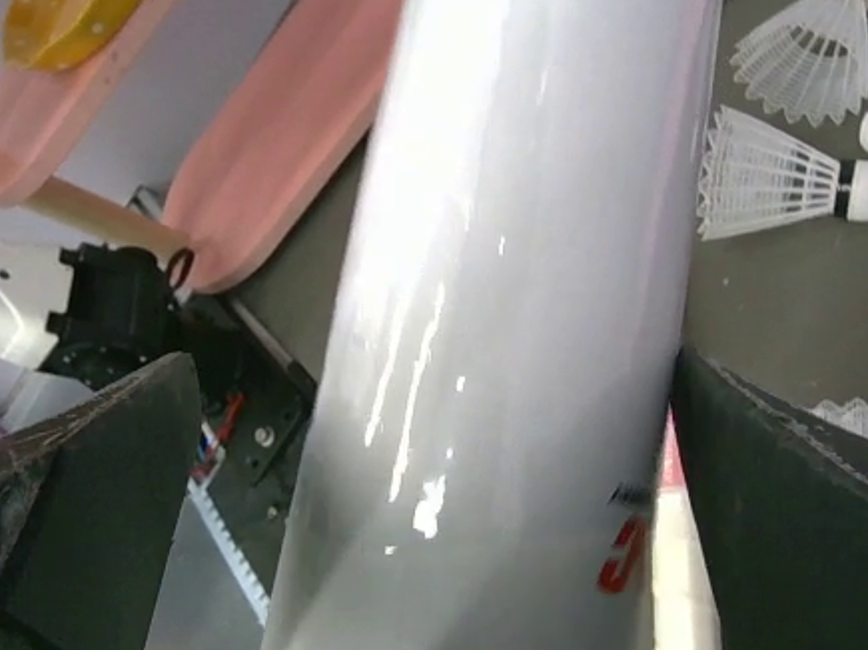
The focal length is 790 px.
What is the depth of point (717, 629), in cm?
31.3
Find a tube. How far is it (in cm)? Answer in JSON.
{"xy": [463, 571], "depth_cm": 11.7}
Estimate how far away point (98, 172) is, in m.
0.80
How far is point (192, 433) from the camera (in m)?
0.14
